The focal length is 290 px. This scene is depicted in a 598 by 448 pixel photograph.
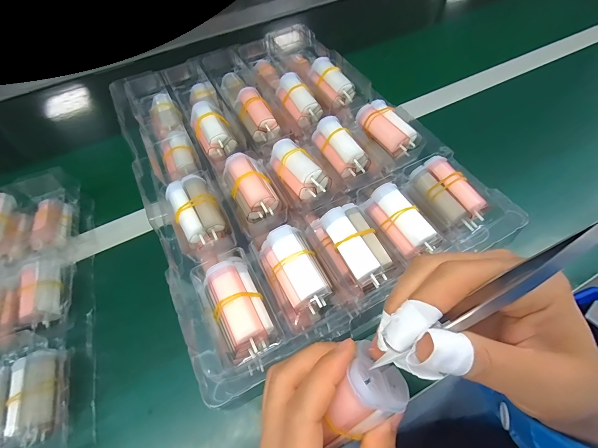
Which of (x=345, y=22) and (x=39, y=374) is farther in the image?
(x=345, y=22)

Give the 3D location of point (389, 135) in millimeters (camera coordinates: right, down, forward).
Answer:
(91, -89, 292)

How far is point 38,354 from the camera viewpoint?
24.8 cm

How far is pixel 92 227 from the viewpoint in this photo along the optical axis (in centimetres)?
37.5

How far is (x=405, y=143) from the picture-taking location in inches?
11.41

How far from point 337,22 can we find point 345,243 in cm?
191.1

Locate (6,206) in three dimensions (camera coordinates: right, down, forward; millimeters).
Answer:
(-333, -19, 331)

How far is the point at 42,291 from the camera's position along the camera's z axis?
0.280 m

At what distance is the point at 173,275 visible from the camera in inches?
9.16

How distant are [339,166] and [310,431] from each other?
21.8cm

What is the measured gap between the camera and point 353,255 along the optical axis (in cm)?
22.8

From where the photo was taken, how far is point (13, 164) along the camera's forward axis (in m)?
0.986

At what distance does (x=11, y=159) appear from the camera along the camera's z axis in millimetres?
978

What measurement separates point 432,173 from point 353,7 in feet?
5.871

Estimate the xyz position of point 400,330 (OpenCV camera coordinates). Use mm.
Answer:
(45, 47, 129)

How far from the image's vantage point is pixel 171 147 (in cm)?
34.4

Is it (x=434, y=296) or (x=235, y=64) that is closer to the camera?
(x=434, y=296)

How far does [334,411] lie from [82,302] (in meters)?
0.300

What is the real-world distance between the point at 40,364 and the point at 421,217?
344mm

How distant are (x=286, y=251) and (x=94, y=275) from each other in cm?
25.3

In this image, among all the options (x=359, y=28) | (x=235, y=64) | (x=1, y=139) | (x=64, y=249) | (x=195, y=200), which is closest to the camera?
(x=195, y=200)

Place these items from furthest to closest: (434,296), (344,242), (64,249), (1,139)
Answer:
(1,139) > (64,249) > (344,242) > (434,296)
